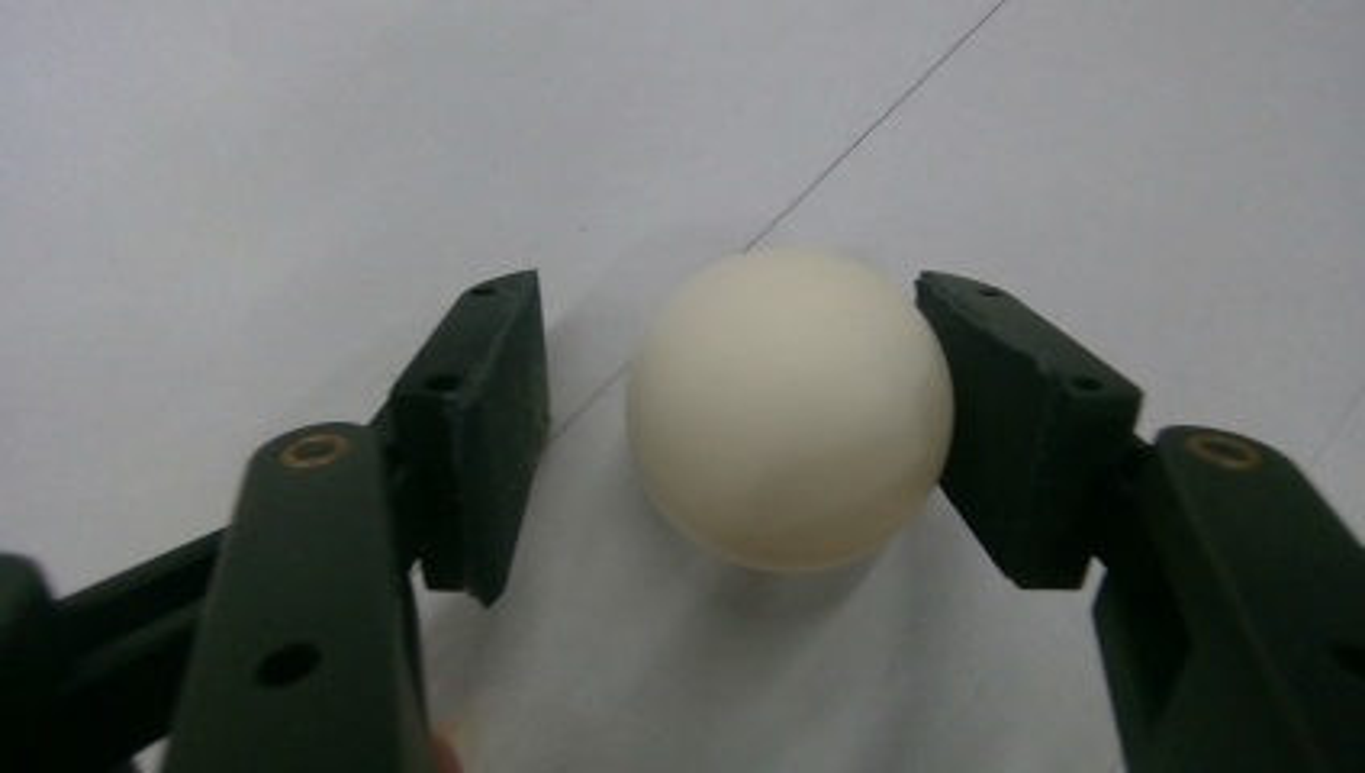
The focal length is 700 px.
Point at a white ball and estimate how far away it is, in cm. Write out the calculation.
Pixel: (790, 413)
Endpoints: (629, 412), (951, 412)
Size in the image = 951 - 629 = 322 px
True size ~ 3.6 cm
Distance from the camera = focal length * true size / size in the image = 700 * 3.6 / 322 = 7.8 cm
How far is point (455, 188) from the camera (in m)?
0.110
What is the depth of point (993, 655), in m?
0.100
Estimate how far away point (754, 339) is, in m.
0.075
